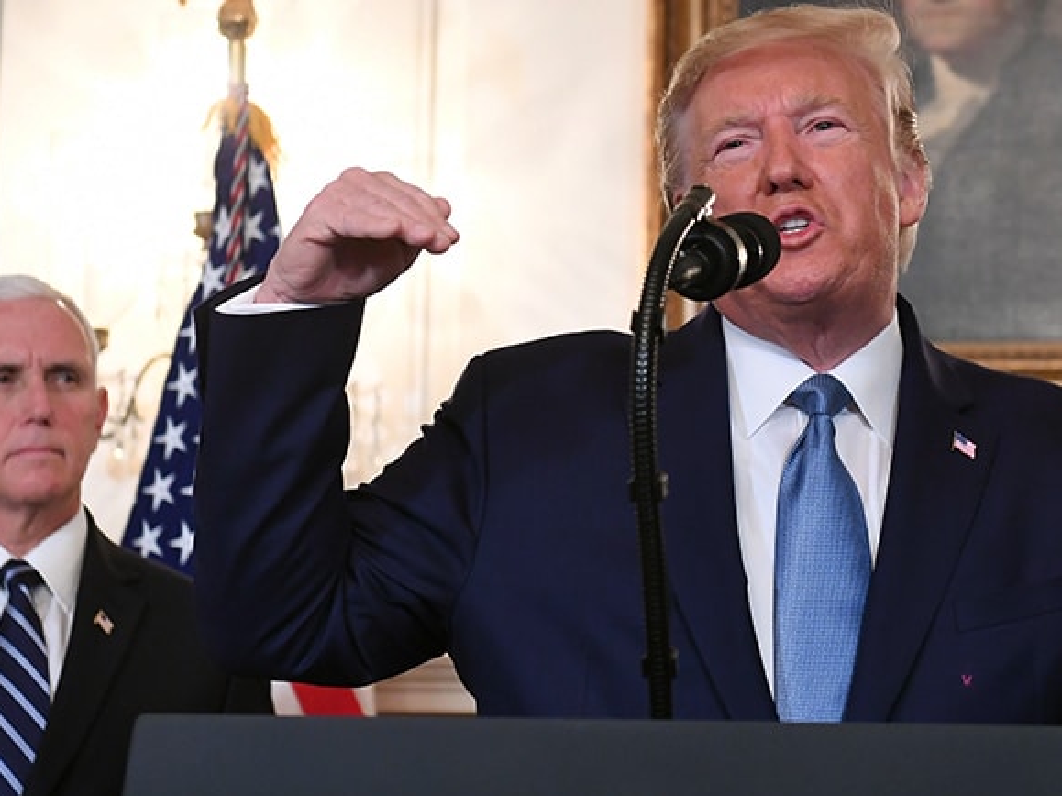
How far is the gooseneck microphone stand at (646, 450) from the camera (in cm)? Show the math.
Endpoints: (693, 186), (653, 718)
True span ≈ 35.4 cm
Span in the image = √((693 − 653)² + (718 − 186)²) = 534 px
Focal length ≈ 2040 px
Distance from the camera = focal length × true span / span in the image = 2040 × 35.4 / 534 = 135.2 cm
